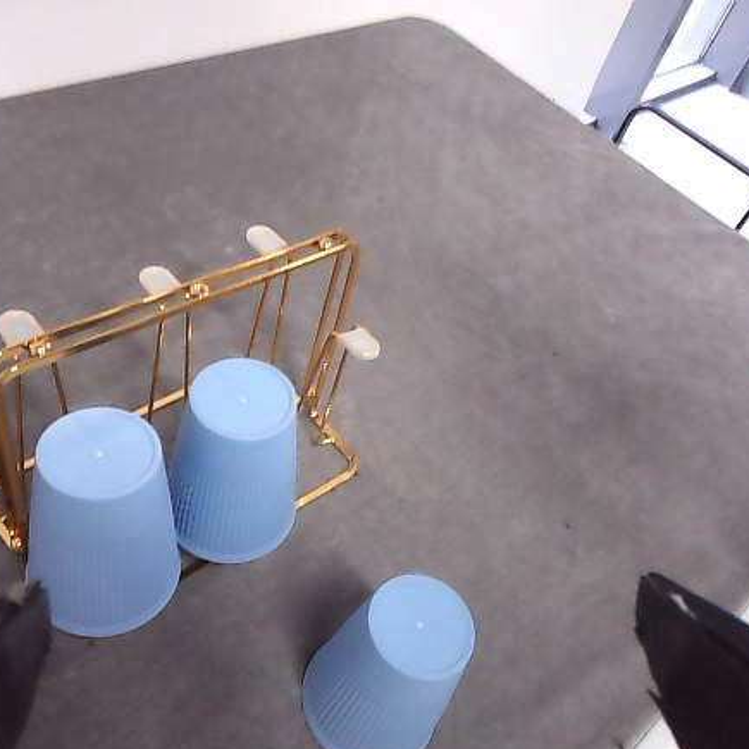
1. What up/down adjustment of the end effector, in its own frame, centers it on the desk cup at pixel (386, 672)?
The TCP, moving up or down in the tool frame to center on the desk cup at pixel (386, 672), needs to go 177 mm down.
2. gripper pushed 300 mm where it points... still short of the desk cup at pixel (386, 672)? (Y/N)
N
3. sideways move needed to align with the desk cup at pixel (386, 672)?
Compared with the fingertips, the desk cup at pixel (386, 672) sits off to the side by 19 mm to the right.
